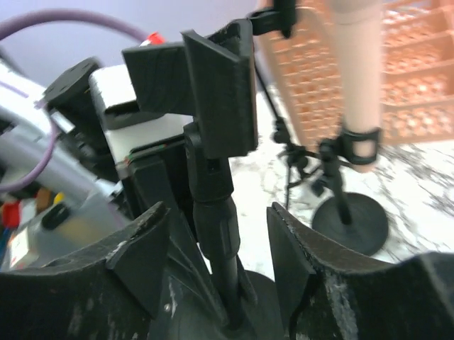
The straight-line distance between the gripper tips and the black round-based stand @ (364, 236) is 33 cm.
